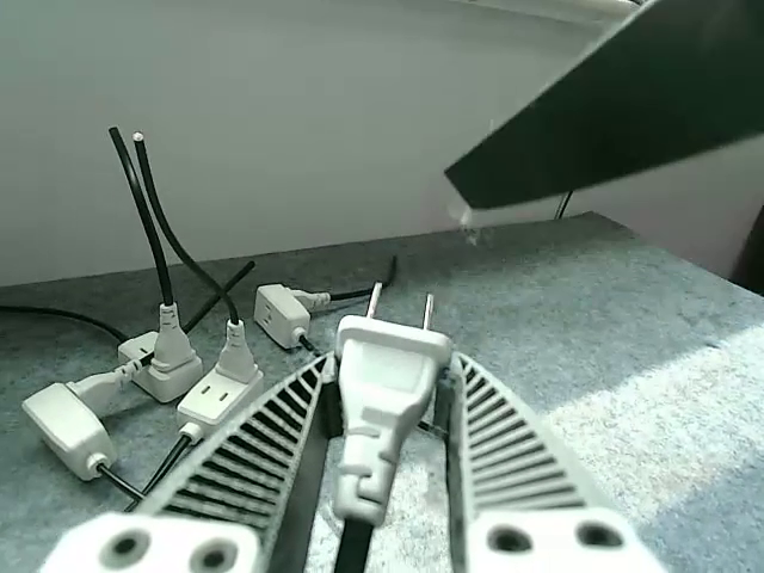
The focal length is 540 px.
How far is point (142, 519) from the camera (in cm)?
7.5
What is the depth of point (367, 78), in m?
0.46
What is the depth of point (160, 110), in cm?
39.5
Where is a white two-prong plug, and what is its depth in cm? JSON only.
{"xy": [384, 399], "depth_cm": 11.5}
